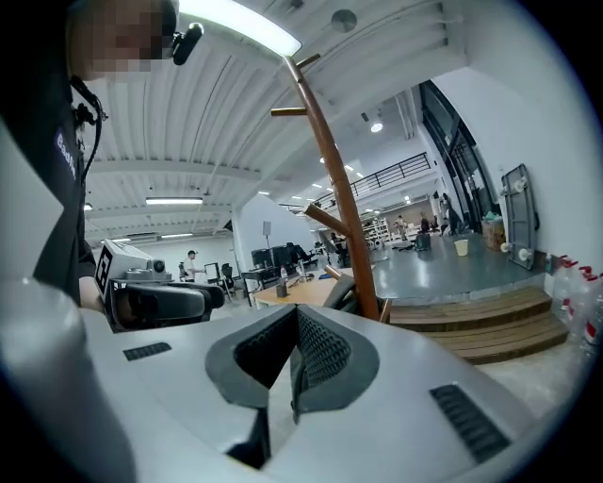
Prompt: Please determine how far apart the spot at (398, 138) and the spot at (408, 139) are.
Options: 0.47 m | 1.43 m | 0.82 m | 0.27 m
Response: 0.47 m

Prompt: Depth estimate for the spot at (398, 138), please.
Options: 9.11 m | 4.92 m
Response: 4.92 m

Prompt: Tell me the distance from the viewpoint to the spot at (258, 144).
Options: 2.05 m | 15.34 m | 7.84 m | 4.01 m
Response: 2.05 m

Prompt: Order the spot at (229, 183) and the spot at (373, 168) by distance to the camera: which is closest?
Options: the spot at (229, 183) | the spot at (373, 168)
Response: the spot at (229, 183)

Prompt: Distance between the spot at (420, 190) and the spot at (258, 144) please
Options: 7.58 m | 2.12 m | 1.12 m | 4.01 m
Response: 7.58 m

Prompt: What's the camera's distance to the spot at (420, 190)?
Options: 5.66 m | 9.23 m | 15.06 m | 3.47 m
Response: 5.66 m

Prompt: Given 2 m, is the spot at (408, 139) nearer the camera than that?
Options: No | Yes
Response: No

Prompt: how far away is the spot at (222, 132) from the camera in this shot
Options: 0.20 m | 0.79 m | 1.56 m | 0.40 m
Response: 1.56 m

